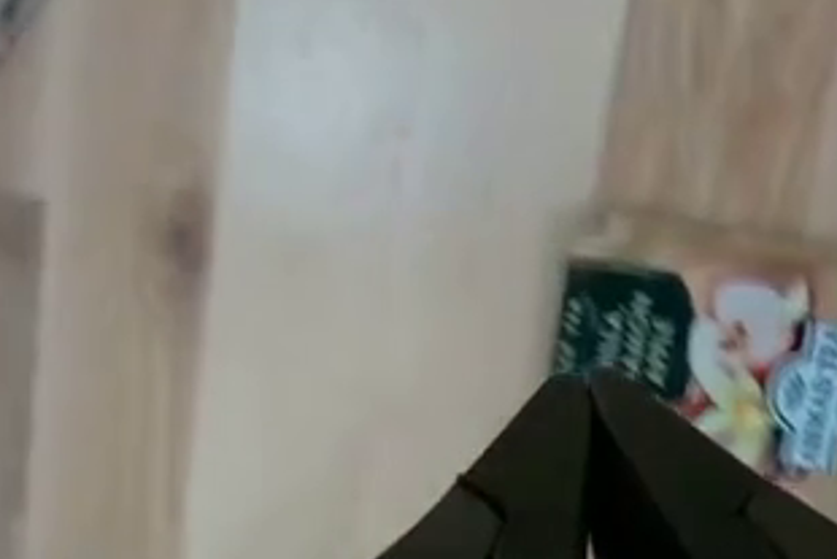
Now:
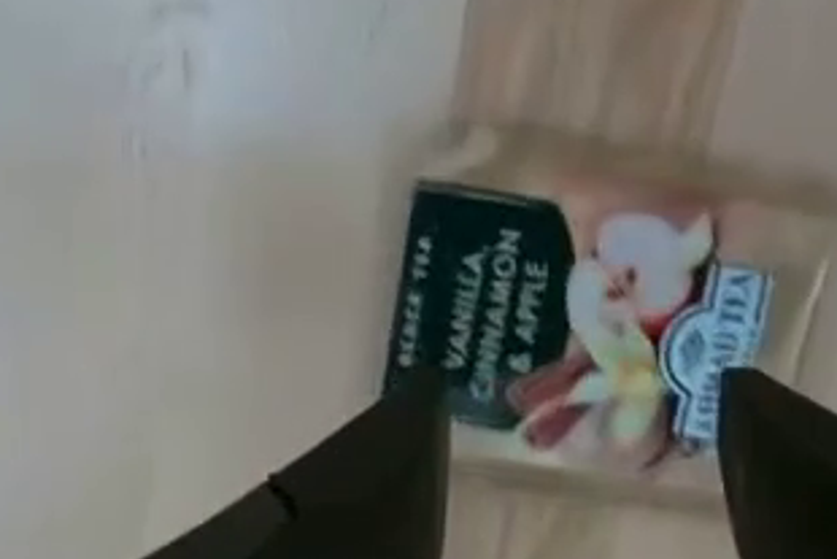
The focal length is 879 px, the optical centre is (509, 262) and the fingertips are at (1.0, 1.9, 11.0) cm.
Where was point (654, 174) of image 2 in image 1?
[759, 250]
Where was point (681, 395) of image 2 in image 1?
[786, 429]
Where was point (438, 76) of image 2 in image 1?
[584, 176]
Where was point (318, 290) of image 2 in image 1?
[493, 340]
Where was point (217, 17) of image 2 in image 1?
[415, 137]
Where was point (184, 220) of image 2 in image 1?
[394, 287]
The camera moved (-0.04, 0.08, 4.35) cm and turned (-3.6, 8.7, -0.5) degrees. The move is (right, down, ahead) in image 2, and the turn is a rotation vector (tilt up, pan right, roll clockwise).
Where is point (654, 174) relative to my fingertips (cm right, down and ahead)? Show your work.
Same point in image 1: (759, 250)
Lens distortion: small
With the camera's turn undone = (759, 250) rotated by (3.6, -8.7, 0.5) degrees = (620, 197)
Shift in x = 620 − 654 = -34 px
Pixels from centre = 620 − 509 = 111 px
Depth = (focal length × move right − pixels from centre × move ahead) ÷ shift = (879 × (-0.04) − 111 × 4.35) ÷ (-34) = (-35.16 − 482.85) ÷ (-34) = -518.01 ÷ (-34) = 15.2 cm
Right of the camera = (x − centre x) × depth ÷ focal length = (654 − 509) × 15.2 ÷ 879 = 2.5 cm
Down from the camera = (y − centre y) × depth ÷ focal length = (174 − 262) × 15.2 ÷ 879 = -1.5 cm
Offset = (right, down, depth) − fingertips = (2.5, -1.5, 15.2) − (1.0, 1.9, 11.0) = (1.5, -3.4, 4.2) cm
Would the fingertips close on that exact spot? no
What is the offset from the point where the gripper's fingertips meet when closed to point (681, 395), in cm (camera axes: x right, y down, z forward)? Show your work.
Same point in image 1: (786, 429)
Lens distortion: small
With the camera's turn undone = (786, 429) rotated by (3.6, -8.7, 0.5) degrees = (642, 369)
Shift in x = 642 − 681 = -39 px
Pixels from centre = 642 − 509 = 133 px
Depth = (focal length × move right − pixels from centre × move ahead) ÷ shift = (879 × (-0.04) − 133 × 4.35) ÷ (-39) = (-35.16 − 578.55) ÷ (-39) = -613.71 ÷ (-39) = 15.7 cm
Right of the camera = (x − centre x) × depth ÷ focal length = (681 − 509) × 15.7 ÷ 879 = 3.1 cm
Down from the camera = (y − centre y) × depth ÷ focal length = (395 − 262) × 15.7 ÷ 879 = 2.4 cm
Offset = (right, down, depth) − fingertips = (3.1, 2.4, 15.7) − (1.0, 1.9, 11.0) = (2.1, 0.5, 4.7) cm
Would the fingertips close on that exact spot? no
